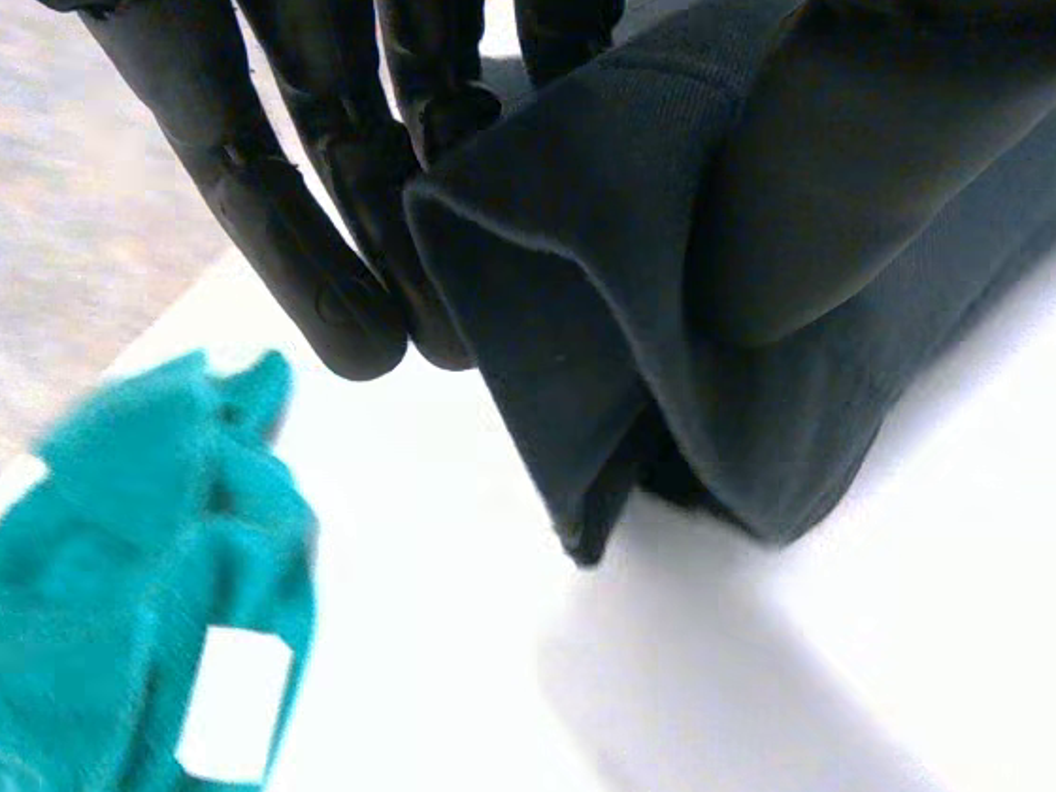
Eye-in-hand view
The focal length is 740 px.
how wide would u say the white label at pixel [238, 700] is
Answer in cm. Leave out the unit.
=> 3.1
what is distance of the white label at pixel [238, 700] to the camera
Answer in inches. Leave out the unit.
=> 10.5
